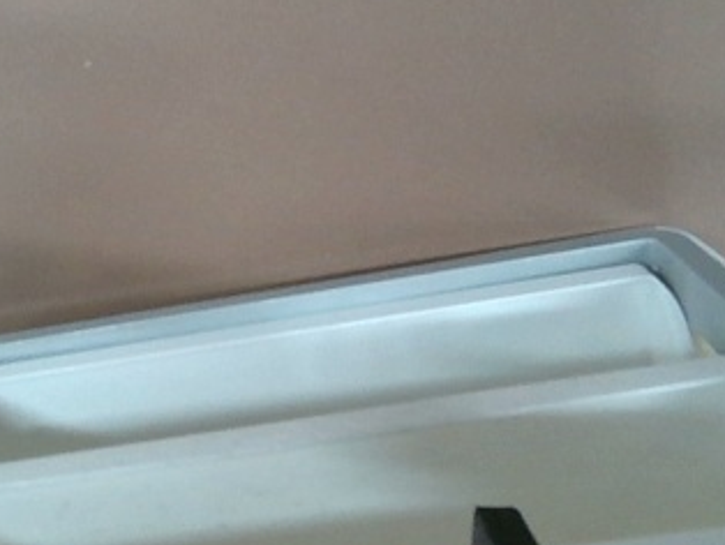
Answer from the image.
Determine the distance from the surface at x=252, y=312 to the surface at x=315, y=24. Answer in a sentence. The segment joining the surface at x=252, y=312 and the surface at x=315, y=24 has a length of 4.1 inches.
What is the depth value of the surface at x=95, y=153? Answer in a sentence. From the viewpoint of this photo, the surface at x=95, y=153 is 12.0 inches away.
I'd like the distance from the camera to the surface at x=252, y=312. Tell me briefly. The camera depth at the surface at x=252, y=312 is 12.6 inches.
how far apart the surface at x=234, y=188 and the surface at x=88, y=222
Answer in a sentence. distance from the surface at x=234, y=188 to the surface at x=88, y=222 is roughly 2.2 inches
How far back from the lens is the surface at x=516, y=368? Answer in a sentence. In this image, the depth of the surface at x=516, y=368 is roughly 12.7 inches.
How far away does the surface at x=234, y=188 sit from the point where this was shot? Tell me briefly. The depth of the surface at x=234, y=188 is 12.3 inches.
